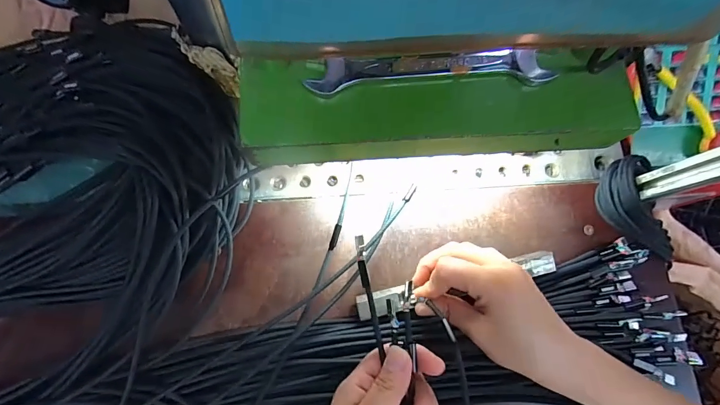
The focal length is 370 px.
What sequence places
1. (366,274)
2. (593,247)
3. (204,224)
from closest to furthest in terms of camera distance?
1. (366,274)
2. (204,224)
3. (593,247)

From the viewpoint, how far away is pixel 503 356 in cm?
25.8

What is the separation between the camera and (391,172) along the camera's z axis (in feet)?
1.177

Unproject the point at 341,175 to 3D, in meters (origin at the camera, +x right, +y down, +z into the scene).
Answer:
(-0.018, -0.027, 0.355)

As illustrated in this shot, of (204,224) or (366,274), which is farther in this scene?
(204,224)

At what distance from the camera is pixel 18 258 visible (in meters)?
0.287

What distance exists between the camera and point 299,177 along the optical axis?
1.150 ft

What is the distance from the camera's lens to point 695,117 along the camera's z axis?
1.451 feet

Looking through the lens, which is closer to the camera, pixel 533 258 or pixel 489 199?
pixel 533 258

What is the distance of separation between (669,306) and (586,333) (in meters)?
0.087

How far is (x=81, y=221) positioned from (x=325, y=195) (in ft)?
0.650

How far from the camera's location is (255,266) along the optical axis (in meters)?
0.327

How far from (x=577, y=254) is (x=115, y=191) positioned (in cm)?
41.1

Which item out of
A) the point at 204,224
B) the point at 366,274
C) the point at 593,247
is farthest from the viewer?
the point at 593,247

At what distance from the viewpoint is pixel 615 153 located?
37.6 cm

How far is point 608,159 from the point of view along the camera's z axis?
0.375 meters

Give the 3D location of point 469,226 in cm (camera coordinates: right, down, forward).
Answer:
(10.4, 2.2, 34.9)

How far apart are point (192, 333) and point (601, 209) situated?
1.279ft

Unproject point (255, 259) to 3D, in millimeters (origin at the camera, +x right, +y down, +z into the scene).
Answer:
(-94, 51, 328)

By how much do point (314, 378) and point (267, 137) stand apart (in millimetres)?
201

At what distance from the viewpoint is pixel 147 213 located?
28.6 cm

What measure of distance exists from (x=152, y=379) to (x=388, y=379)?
7.25 inches

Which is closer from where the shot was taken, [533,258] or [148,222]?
[148,222]
